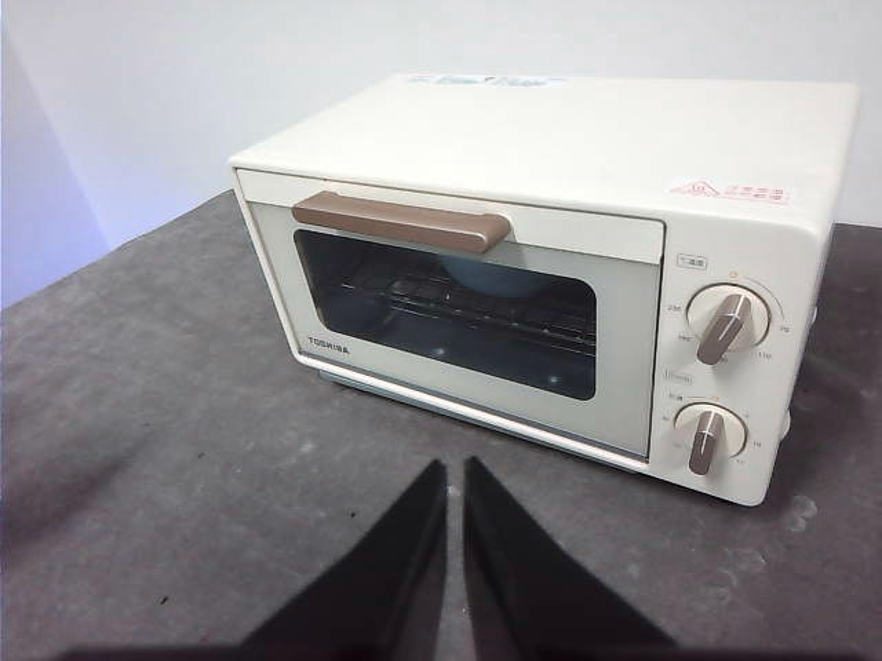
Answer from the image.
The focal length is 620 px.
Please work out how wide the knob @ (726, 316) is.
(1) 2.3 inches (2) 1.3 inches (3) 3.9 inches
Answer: 2
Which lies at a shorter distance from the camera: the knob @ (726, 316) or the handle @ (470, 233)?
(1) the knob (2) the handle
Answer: 1
